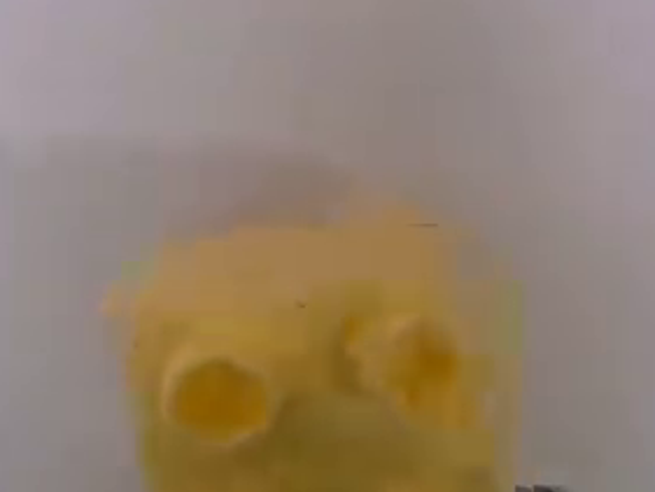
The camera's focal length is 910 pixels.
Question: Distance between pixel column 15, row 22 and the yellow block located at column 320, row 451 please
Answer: I'd say 0.062 m.

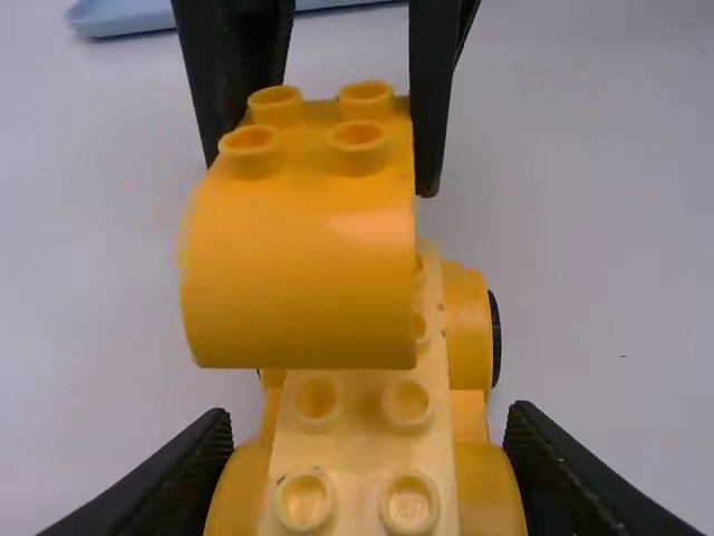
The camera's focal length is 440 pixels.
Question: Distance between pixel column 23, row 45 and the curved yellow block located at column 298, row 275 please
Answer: I'd say 0.446 m.

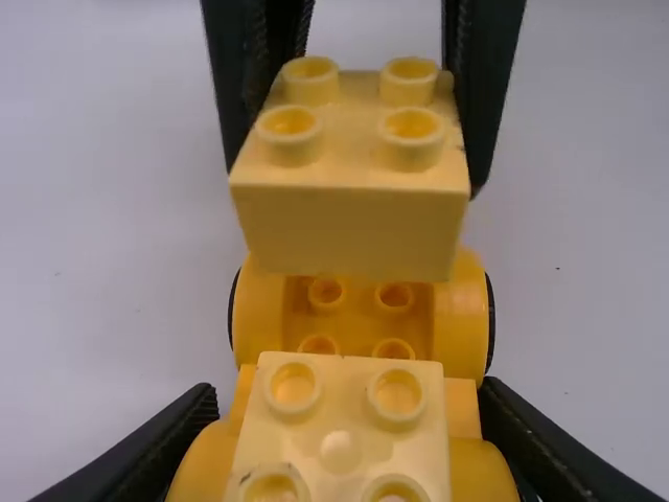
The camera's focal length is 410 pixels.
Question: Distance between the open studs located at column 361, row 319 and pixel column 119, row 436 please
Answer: I'd say 0.069 m.

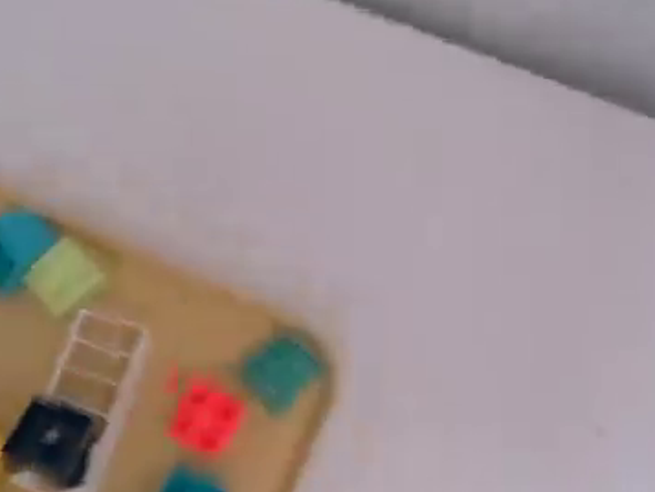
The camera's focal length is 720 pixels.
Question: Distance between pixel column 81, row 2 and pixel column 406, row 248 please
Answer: I'd say 0.259 m.

